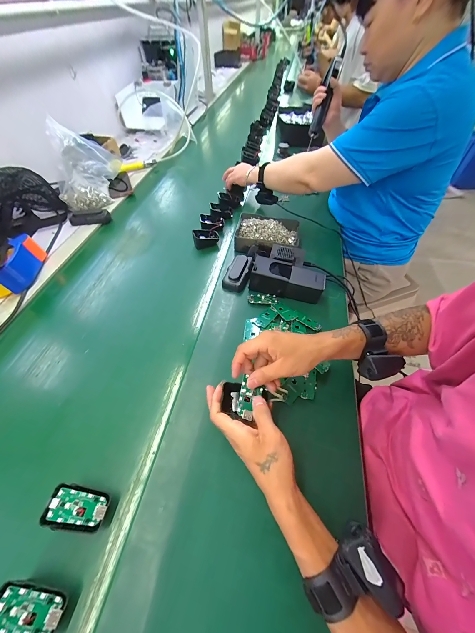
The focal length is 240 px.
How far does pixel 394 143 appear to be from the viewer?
510 mm

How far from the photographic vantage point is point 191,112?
1.464m

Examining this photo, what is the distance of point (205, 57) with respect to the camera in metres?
1.313

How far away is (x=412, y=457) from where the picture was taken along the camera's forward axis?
353 millimetres

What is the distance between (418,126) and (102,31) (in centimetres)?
136.1

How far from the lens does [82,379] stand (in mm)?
625

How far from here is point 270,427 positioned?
0.296m

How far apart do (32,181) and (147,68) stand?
93.9cm

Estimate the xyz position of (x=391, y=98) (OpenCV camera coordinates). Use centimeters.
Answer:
(31.4, -44.6, 49.1)

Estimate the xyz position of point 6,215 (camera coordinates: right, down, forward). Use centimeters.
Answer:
(-68.7, -30.2, 71.4)

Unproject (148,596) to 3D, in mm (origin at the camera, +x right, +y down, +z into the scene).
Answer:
(-104, 327, 279)

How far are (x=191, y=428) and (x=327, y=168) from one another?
624 millimetres

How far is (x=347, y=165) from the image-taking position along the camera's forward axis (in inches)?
21.77

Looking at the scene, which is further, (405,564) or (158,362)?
(158,362)

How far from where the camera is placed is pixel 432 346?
1.181ft

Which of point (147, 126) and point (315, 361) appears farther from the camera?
point (147, 126)

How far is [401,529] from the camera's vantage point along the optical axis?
34.9 centimetres

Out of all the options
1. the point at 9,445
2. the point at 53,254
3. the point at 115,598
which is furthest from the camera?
the point at 53,254

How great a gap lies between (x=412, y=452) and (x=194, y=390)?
347mm

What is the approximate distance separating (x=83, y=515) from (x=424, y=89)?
0.920m

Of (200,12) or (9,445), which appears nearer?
(9,445)

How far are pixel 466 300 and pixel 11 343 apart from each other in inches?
33.88

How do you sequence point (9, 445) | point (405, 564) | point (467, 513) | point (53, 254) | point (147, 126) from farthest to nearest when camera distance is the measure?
point (147, 126)
point (53, 254)
point (9, 445)
point (405, 564)
point (467, 513)
